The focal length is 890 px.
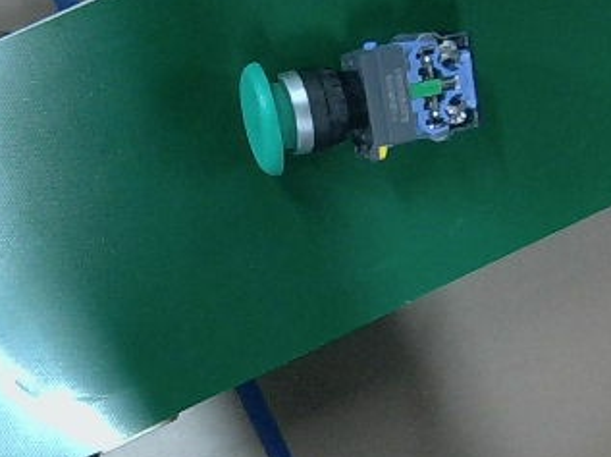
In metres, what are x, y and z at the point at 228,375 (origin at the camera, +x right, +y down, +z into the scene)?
(-0.029, 0.055, 0.337)

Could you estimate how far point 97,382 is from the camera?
33.0 centimetres

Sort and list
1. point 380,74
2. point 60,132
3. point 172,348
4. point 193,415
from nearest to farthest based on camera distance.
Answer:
1. point 380,74
2. point 60,132
3. point 172,348
4. point 193,415

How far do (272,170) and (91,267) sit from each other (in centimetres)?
7.6

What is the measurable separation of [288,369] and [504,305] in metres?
0.108

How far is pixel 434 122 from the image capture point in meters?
0.288

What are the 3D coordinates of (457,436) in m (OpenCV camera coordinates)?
(0.075, 0.103, 0.443)

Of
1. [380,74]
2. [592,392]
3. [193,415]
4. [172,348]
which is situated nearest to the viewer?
[380,74]

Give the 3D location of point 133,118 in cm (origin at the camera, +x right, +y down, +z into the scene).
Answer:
(-6.0, -3.9, 31.2)

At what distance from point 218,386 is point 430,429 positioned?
0.144 m

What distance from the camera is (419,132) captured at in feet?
0.945

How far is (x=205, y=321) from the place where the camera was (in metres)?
0.332

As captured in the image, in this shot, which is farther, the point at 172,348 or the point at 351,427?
the point at 351,427

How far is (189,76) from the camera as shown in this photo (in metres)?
0.312

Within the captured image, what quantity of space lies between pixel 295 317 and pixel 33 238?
99 mm

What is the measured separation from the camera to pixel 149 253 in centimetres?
32.3

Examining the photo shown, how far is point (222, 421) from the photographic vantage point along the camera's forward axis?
0.422 meters

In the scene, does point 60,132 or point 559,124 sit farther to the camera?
point 559,124

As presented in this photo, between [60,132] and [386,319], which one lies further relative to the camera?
[386,319]

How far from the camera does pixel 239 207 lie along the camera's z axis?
32.4 centimetres

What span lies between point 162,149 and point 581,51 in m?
0.159

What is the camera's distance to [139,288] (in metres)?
0.325

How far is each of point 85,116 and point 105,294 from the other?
0.212 ft
